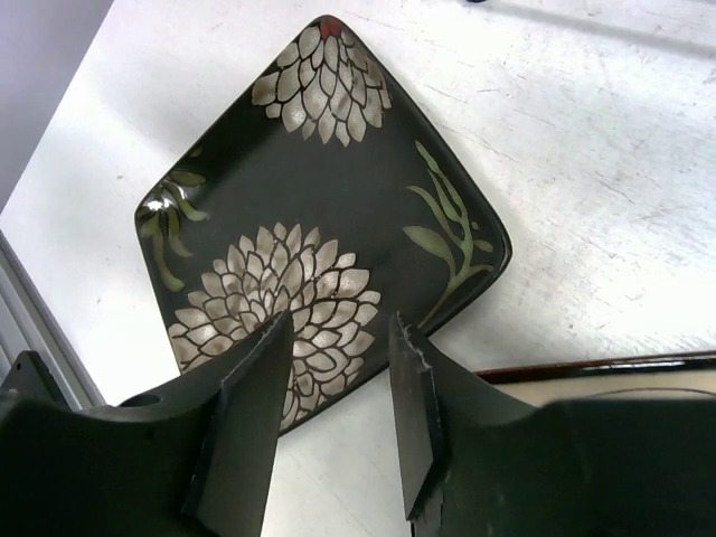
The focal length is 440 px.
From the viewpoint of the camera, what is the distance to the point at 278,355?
0.123 meters

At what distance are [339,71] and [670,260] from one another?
192 millimetres

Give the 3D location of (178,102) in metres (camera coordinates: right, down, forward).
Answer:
(-0.145, -0.139, 0.350)

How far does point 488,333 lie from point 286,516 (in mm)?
147

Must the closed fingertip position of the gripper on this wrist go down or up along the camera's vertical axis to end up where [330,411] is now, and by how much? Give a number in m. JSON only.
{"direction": "down", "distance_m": 0.057}

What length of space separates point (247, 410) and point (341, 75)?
0.213 metres

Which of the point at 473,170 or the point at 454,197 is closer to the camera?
the point at 454,197

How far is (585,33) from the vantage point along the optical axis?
0.684 ft

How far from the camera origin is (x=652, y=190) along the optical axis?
0.602 feet

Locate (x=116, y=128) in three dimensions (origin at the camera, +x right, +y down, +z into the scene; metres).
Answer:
(-0.215, -0.131, 0.385)

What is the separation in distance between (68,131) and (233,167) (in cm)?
25.6

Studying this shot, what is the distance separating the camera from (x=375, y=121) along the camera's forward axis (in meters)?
0.237

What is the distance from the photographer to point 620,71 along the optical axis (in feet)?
0.650

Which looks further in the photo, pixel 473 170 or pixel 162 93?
pixel 162 93

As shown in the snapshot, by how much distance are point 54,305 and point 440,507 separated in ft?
1.379

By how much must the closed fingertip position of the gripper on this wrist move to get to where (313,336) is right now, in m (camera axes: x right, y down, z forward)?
(-0.018, 0.016, 0.088)

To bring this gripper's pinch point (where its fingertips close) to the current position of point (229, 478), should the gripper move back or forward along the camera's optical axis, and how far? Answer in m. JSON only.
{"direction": "back", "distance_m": 0.070}

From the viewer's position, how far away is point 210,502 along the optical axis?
0.231 feet

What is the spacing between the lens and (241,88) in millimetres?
317

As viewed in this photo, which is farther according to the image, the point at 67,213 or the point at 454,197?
the point at 67,213

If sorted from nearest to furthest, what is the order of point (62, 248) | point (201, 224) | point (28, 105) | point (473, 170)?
point (473, 170) < point (201, 224) < point (62, 248) < point (28, 105)

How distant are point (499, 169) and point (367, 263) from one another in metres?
0.081

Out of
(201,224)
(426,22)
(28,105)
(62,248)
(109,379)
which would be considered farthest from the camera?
(28,105)

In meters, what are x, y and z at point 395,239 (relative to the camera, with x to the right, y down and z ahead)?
(0.019, -0.018, 0.224)

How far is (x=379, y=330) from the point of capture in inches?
8.48

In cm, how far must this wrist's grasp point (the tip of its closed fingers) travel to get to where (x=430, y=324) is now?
5.7

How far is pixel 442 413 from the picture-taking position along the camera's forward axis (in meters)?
0.069
